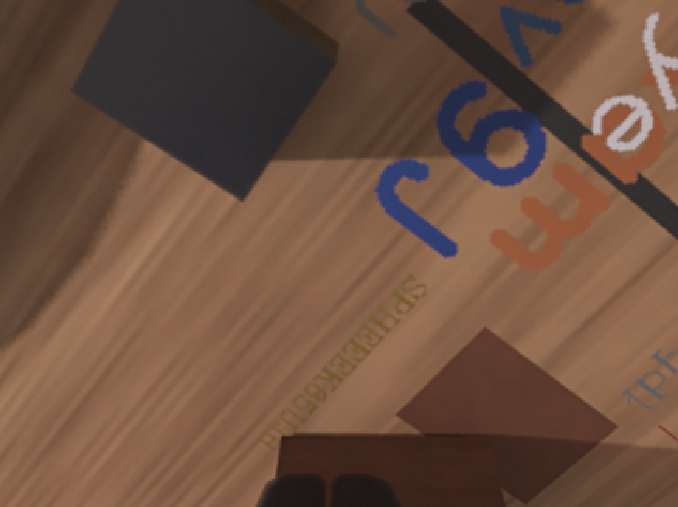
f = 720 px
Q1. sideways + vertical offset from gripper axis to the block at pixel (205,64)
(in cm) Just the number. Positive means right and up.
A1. [-1.8, +4.2]

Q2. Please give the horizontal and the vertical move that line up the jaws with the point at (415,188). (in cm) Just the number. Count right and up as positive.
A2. [+1.6, +1.7]

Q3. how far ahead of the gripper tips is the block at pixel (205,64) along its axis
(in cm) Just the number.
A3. 4.1

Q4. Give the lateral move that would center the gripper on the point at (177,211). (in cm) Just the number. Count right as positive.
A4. -2.9

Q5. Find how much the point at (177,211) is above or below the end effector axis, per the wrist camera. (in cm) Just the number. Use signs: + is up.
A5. +1.2

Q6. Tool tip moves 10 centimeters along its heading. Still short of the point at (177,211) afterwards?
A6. nope

